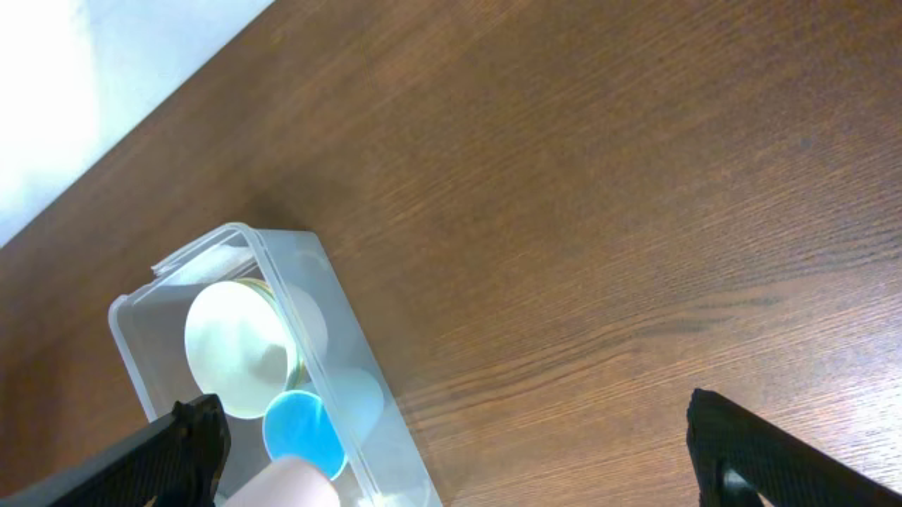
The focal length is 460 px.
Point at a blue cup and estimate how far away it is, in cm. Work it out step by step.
Position in the image: (299, 431)
Opposite edges: (265, 416), (339, 442)
Size in the image = √((339 - 265)² + (442 - 416)²) = 78 px
Actual size ≈ 6.2 cm
Depth = focal length · actual size / size in the image = 460 · 6.2 / 78 = 36.6 cm
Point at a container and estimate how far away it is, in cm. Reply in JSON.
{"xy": [279, 258], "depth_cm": 36.2}
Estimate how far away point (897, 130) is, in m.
0.28
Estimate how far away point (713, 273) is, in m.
0.32
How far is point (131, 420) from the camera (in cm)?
55.9
